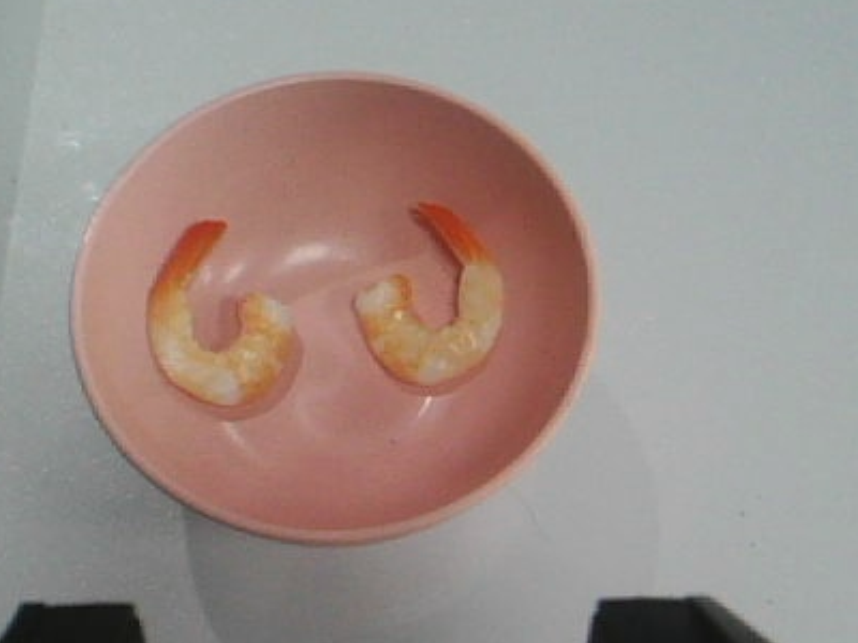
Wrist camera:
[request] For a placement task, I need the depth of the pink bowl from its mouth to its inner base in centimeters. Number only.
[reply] 5.4
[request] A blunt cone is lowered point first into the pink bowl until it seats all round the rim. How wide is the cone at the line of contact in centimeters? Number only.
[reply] 12.9
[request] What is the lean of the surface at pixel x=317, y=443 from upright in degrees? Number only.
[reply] 87
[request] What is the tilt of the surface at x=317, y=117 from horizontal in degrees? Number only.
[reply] 68
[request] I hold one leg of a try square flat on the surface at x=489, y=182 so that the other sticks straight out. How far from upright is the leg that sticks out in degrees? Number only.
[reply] 72
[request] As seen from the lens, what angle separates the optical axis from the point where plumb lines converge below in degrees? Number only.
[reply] 27
